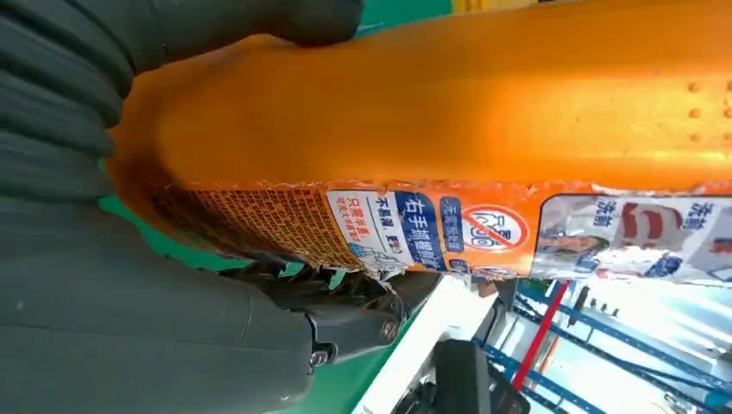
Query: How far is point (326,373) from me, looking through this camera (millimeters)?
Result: 560 millimeters, roughly.
